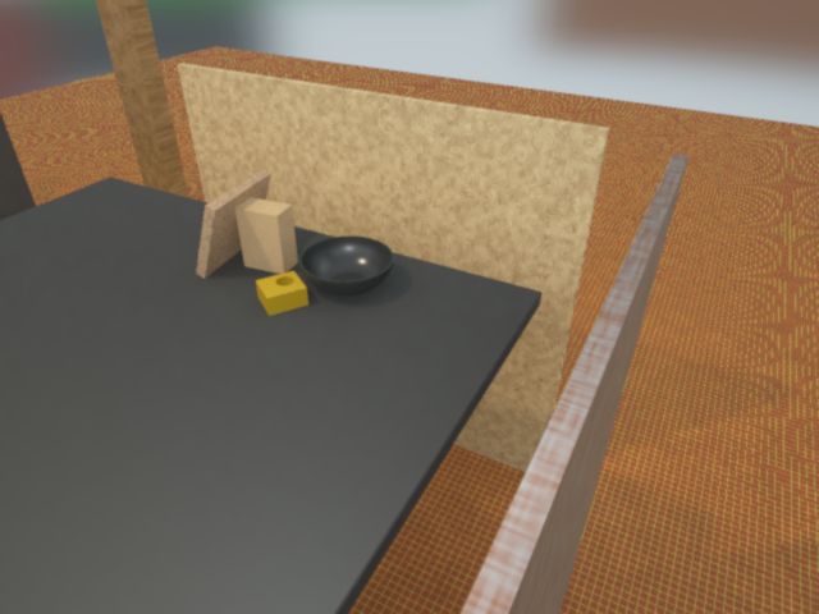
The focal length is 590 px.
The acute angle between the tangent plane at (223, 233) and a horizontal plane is 70°.
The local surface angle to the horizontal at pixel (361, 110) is 90°.
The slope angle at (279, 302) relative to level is 89°.
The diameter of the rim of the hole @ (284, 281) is 29 millimeters.
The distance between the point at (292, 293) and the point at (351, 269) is 145 millimeters.
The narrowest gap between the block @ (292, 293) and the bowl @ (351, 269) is 10 millimeters.
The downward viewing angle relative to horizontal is 34°.
